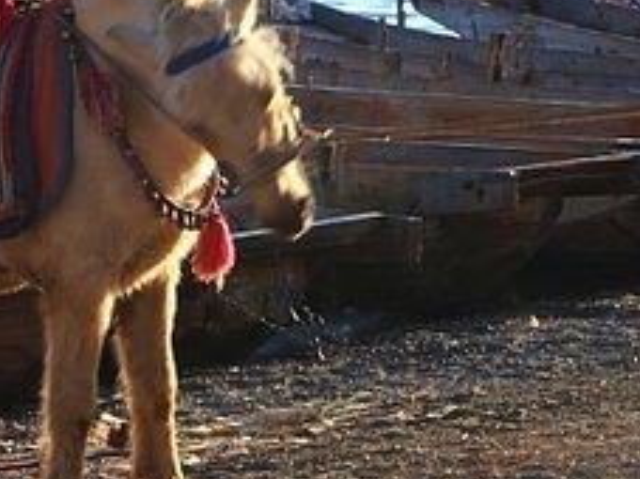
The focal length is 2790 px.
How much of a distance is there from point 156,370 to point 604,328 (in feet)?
17.9

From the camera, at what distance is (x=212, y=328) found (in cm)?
1238

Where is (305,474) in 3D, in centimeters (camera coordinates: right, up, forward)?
(-5, -77, 916)

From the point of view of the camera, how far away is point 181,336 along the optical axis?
12.3 m

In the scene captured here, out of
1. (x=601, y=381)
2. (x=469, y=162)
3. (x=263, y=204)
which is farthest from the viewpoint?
(x=469, y=162)

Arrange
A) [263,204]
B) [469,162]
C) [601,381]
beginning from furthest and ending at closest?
[469,162] → [601,381] → [263,204]

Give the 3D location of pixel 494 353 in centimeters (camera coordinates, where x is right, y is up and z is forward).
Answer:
(78, -51, 1252)

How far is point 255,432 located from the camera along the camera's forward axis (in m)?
10.2

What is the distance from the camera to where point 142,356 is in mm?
7901

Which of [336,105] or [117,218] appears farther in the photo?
[336,105]

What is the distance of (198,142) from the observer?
740 cm

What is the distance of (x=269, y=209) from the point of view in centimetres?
741

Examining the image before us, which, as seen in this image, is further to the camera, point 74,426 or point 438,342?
point 438,342

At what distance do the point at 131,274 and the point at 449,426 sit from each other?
2.78 metres

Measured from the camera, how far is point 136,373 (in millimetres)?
7924

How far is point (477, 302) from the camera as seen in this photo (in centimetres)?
1380

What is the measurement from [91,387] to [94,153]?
0.65 m

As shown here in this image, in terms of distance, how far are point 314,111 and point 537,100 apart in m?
1.41

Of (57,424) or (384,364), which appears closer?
(57,424)

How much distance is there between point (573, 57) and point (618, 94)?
112 centimetres

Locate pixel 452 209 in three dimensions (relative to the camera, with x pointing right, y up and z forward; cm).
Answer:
(62, 14, 1299)

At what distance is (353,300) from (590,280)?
190 cm

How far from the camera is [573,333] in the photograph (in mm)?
12938
